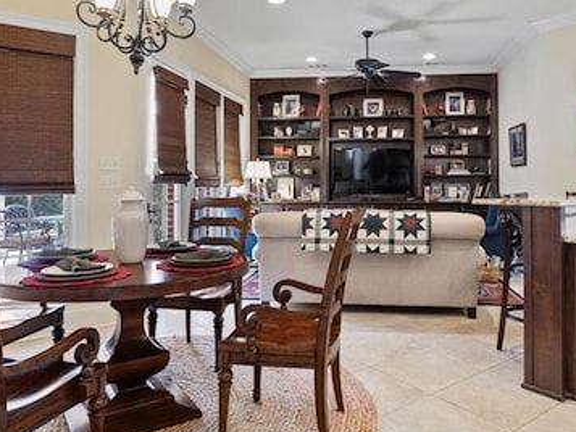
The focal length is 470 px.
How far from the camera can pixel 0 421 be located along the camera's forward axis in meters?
1.50

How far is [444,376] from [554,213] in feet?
3.73

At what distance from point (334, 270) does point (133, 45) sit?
1796 millimetres

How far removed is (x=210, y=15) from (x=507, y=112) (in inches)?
162

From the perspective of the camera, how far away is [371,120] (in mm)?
7431

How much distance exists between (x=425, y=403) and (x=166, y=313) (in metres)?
2.70

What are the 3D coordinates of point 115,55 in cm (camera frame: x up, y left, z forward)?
(131, 138, 383)

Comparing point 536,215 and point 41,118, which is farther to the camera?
point 41,118

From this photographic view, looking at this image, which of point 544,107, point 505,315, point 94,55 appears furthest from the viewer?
point 544,107

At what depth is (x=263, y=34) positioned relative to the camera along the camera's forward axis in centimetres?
549

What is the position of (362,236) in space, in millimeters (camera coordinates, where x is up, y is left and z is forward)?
(-157, -617, 3818)

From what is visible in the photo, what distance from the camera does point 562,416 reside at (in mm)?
2264

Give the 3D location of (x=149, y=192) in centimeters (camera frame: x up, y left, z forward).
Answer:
(23, 123, 435)

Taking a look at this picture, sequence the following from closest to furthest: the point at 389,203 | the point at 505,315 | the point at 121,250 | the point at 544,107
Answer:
the point at 121,250 < the point at 505,315 < the point at 544,107 < the point at 389,203

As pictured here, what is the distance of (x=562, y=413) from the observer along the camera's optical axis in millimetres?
2294

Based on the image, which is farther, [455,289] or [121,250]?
[455,289]

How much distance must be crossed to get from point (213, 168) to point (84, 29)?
8.21 feet

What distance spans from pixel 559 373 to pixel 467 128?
5349 millimetres

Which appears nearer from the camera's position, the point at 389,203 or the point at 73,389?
the point at 73,389

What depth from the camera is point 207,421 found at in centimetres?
238

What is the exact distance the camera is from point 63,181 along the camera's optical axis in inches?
145

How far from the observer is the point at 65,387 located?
1742 mm

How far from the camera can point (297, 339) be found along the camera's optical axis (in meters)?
2.10
